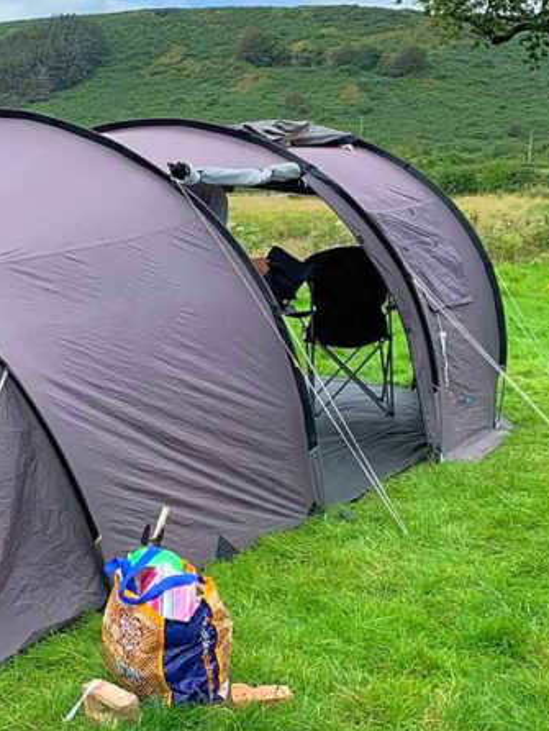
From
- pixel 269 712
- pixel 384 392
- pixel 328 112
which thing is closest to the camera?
pixel 269 712

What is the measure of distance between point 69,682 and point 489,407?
4.62m

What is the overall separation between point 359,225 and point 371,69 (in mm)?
69090

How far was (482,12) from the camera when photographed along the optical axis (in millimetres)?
19243

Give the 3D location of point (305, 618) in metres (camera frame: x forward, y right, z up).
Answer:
(4.50, 0.13, -1.10)

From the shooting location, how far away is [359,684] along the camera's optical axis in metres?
3.95

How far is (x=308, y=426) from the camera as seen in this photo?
574 centimetres

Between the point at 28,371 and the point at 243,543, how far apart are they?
61.4 inches

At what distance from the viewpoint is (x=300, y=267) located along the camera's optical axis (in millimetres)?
7056

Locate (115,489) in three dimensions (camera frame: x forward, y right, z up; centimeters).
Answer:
(454, -71, -56)

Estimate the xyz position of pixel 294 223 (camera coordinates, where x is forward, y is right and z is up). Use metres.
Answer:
(21.43, 0.37, 2.91)

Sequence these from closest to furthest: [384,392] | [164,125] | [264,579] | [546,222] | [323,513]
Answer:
[264,579] → [323,513] → [164,125] → [384,392] → [546,222]

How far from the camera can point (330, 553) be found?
5.24m

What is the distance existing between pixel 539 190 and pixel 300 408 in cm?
3404

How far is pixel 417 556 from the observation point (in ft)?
17.3

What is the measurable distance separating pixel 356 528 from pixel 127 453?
1.54 metres

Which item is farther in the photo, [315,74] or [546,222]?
[315,74]

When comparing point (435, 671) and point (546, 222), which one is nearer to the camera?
point (435, 671)

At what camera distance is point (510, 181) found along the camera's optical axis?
42241 millimetres

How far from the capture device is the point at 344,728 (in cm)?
364

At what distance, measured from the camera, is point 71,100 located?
6931 cm

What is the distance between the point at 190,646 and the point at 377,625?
1.12 metres
